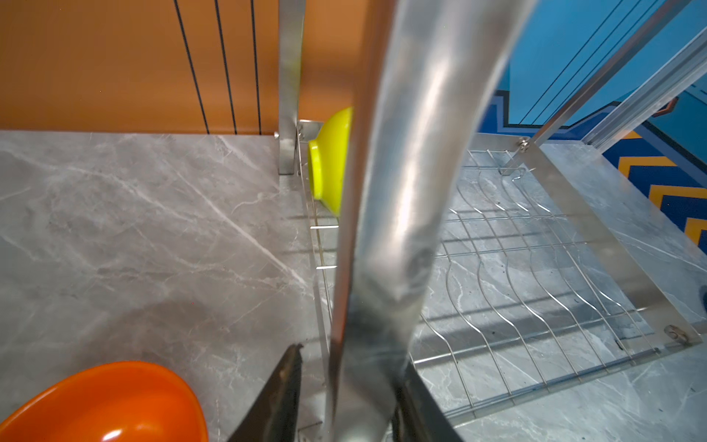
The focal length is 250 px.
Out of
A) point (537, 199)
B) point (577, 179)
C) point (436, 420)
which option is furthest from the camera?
point (577, 179)

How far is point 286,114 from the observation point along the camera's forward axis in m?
0.264

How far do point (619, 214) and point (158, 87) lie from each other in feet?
2.466

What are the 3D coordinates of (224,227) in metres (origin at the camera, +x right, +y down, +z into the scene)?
(-0.132, 0.011, 0.268)

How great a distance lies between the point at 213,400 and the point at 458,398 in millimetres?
209

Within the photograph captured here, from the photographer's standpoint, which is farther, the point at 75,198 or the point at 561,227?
the point at 561,227

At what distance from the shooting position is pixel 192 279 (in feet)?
0.765

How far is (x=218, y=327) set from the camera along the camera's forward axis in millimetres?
216

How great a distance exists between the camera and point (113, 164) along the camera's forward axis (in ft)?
0.917

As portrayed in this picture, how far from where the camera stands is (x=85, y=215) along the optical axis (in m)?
0.243

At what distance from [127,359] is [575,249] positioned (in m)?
0.546

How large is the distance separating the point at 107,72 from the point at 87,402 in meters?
0.311

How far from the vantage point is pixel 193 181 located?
11.44 inches

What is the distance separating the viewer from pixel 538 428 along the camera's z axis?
0.745ft

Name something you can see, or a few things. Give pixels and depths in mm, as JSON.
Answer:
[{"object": "orange bowl", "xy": [107, 406], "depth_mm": 146}]

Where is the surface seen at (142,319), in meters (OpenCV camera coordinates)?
(-0.170, 0.081, 0.207)

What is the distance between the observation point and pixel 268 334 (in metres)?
0.221

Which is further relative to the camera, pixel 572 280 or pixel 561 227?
pixel 561 227
